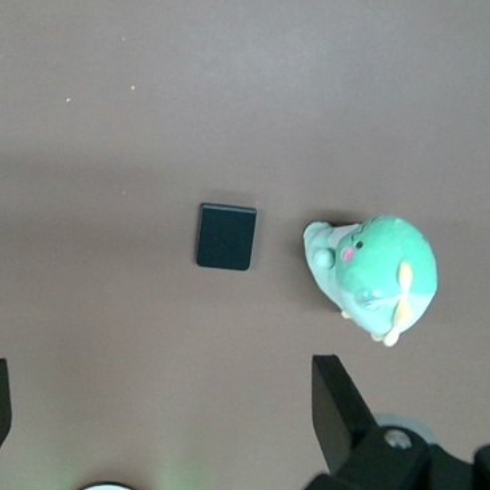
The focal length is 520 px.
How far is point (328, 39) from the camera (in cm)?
64.0
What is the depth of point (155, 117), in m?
0.656
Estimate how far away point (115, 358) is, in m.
0.707
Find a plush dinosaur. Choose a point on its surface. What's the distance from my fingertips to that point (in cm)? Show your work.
Where the fingertips would meet: at (160, 366), depth ≈ 16.4 cm
Plush dinosaur: at (373, 266), depth ≈ 51.3 cm
Ahead = object depth - fingertip depth = 51.3 - 16.4 = 34.9 cm
Right of the fingertips ≈ 18.9 cm
Down from the fingertips ≈ 2.8 cm
Distance = √(ahead² + right² + down²) = √(34.9² + 18.9² + 2.8²) = 39.8 cm
